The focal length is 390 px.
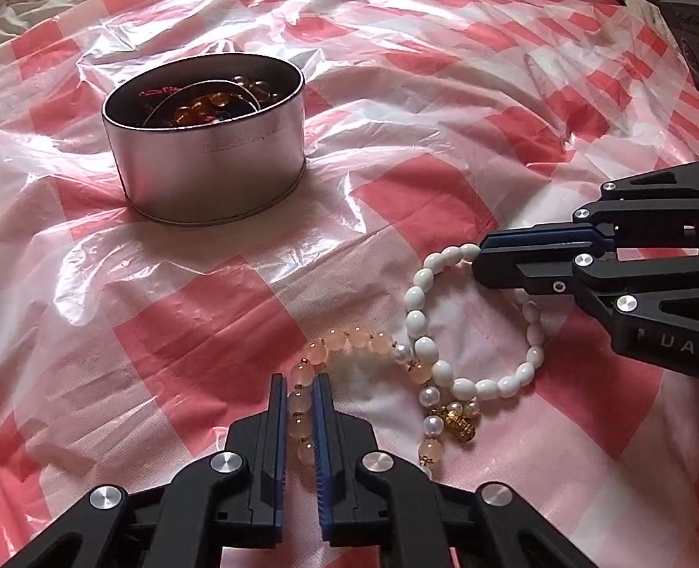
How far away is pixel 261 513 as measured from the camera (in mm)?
67

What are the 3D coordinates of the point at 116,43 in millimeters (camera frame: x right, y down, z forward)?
(-180, -199, 230)

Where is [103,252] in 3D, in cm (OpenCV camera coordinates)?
(-10.0, -1.3, 13.7)

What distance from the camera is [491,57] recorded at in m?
0.264

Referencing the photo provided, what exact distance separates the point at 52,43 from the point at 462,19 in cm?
41.9

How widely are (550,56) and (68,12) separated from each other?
0.511 meters

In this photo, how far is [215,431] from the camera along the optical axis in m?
0.112

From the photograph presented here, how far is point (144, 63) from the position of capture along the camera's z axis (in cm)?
23.0

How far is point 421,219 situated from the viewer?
0.165 m

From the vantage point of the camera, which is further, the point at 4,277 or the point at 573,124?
the point at 573,124

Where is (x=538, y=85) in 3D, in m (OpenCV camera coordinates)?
(0.161, -0.161, 0.264)

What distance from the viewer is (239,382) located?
12.1cm

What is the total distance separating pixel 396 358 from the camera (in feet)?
0.438

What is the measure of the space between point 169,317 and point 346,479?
0.084 meters

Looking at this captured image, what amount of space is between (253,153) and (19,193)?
12.3 cm

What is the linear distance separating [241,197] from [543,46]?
378 millimetres

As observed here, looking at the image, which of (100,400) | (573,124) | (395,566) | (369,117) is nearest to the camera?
(395,566)

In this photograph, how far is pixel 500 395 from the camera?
13.4 centimetres

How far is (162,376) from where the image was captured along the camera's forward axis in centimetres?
11.4

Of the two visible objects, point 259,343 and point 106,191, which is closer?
point 259,343

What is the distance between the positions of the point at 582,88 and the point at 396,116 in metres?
0.231

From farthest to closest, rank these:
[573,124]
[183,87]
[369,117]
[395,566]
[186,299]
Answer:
1. [573,124]
2. [369,117]
3. [183,87]
4. [186,299]
5. [395,566]

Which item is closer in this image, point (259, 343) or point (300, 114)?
point (259, 343)
